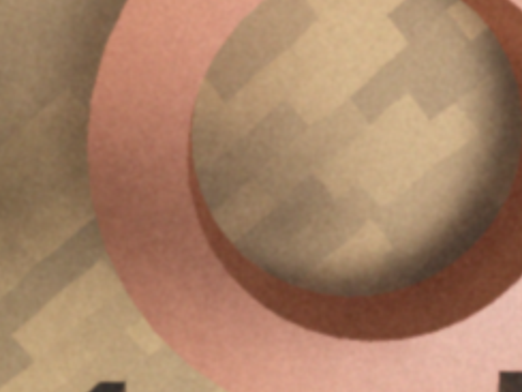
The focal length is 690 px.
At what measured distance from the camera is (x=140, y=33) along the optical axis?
12.6 centimetres

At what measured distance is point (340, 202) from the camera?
0.528 ft

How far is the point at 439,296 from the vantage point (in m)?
0.156

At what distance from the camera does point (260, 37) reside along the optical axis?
0.494 ft

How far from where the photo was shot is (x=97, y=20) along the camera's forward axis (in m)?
0.147
